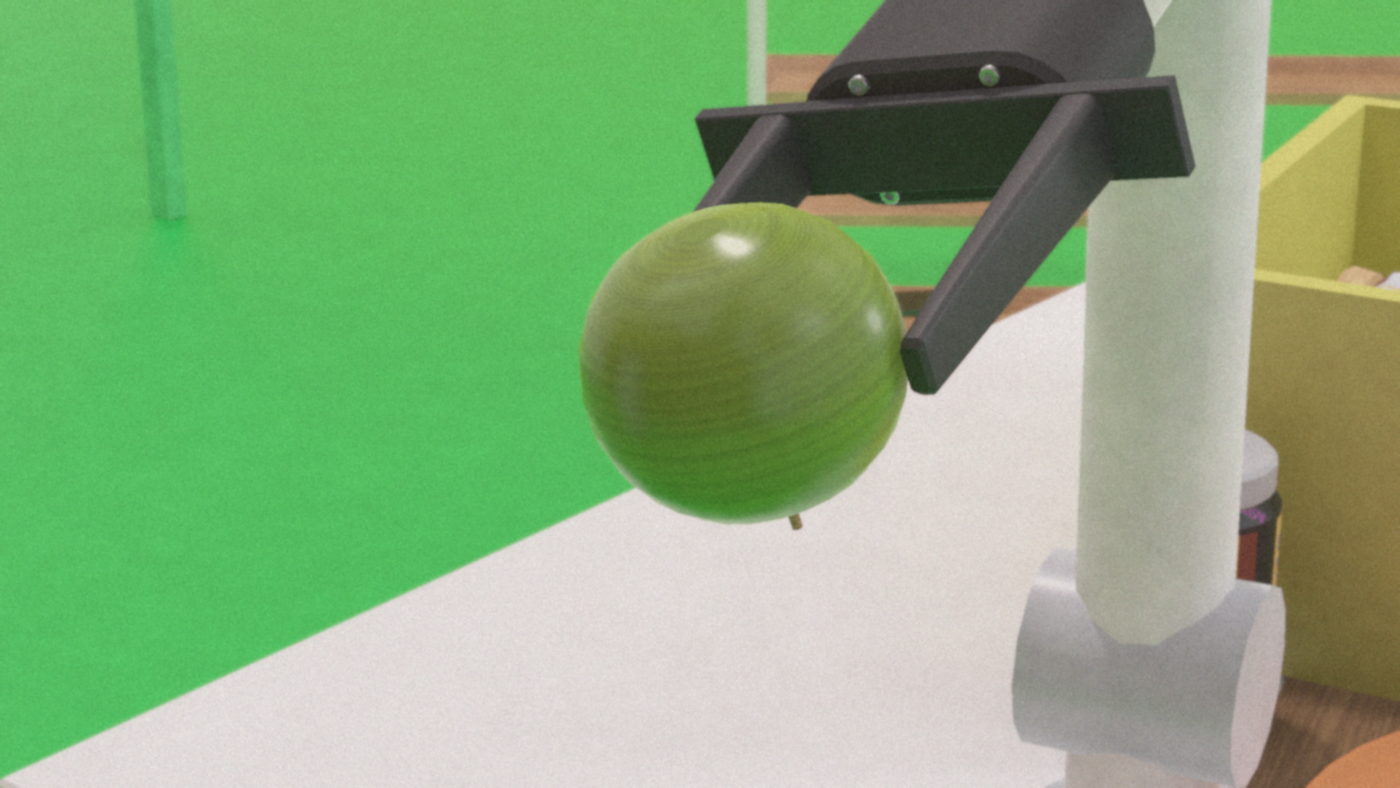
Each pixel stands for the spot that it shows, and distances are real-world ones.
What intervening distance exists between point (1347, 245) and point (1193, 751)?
521 millimetres

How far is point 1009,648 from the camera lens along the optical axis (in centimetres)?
115.4

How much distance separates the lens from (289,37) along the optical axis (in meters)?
5.011

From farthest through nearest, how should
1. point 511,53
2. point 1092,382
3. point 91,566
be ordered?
point 511,53, point 91,566, point 1092,382

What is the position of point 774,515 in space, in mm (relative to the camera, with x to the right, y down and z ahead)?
(15, 25, 548)

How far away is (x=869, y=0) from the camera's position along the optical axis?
5.281 m

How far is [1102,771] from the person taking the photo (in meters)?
0.909

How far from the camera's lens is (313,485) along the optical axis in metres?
3.013

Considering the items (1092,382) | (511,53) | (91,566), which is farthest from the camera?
(511,53)

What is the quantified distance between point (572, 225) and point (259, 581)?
1249 mm

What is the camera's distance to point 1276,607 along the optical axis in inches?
35.78

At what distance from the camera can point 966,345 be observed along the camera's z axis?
0.559 meters

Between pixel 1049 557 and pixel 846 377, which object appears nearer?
pixel 846 377

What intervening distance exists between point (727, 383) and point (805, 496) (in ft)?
0.106

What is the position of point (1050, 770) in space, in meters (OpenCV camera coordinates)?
(0.137, 0.147, 1.054)

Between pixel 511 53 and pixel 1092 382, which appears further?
pixel 511 53

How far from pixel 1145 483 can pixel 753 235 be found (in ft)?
1.162

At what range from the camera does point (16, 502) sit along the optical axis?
2971 millimetres

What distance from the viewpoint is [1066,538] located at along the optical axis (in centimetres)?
126.2

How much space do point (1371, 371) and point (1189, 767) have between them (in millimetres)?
239

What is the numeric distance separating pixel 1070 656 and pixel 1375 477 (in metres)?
0.241

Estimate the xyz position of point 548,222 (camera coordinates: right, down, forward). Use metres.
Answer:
(-0.221, -0.250, 3.929)
